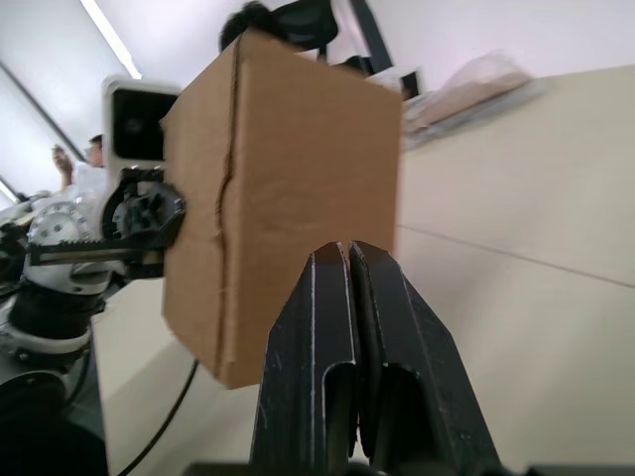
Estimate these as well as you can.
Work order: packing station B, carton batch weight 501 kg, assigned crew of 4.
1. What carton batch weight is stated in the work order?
501 kg
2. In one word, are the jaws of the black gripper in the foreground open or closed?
Closed
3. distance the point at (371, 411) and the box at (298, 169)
Roughly 0.080 meters.
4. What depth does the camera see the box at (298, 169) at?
Roughly 0.124 meters.
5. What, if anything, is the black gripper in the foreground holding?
The gripper in the foreground is not holding anything.
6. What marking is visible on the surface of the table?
A thin, dark, straight line runs across the pale tabletop.
